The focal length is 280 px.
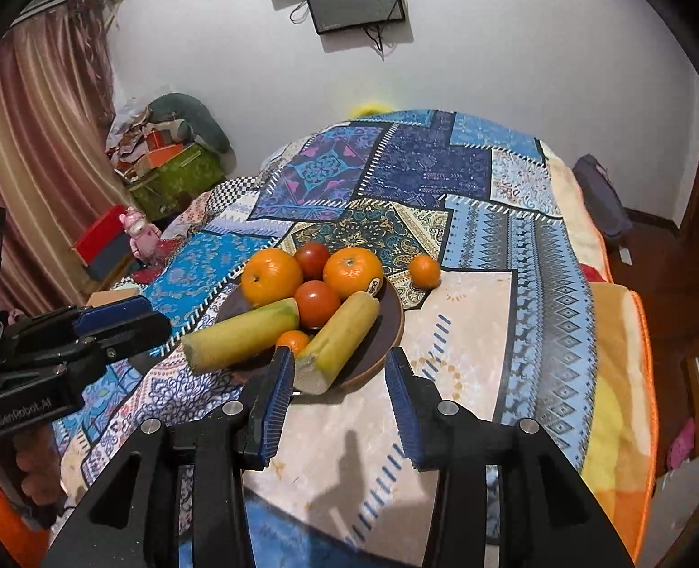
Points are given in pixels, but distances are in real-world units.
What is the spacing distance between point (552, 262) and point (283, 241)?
372 millimetres

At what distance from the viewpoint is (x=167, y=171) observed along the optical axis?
3.777 ft

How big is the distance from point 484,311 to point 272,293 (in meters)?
0.204

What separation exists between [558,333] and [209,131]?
1.709 meters

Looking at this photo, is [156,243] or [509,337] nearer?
[509,337]

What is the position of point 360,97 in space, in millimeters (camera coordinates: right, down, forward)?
(62, -885, 1122)

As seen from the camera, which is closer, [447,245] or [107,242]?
[447,245]

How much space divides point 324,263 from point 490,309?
181 millimetres

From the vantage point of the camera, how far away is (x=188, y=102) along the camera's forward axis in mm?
1123

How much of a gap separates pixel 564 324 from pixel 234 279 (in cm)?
38.0

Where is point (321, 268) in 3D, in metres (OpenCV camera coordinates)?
(-0.031, -0.017, 0.307)

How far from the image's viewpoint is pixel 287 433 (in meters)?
0.200

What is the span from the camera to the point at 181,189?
4.123 feet

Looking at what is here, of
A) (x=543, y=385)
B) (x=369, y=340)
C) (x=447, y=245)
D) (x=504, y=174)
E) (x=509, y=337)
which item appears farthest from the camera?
(x=504, y=174)

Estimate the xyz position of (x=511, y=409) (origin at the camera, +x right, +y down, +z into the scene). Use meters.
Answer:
(0.128, 0.097, 0.176)

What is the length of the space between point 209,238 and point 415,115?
52.1 cm

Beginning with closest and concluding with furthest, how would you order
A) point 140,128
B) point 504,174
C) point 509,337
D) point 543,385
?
point 543,385 < point 509,337 < point 504,174 < point 140,128

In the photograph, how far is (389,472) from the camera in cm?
16.7

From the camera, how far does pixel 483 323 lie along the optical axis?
0.236 metres

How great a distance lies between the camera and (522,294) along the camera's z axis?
0.763ft

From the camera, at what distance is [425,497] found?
14.8 cm

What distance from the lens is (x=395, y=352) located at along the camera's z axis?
0.110m

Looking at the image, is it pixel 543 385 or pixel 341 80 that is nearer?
pixel 543 385
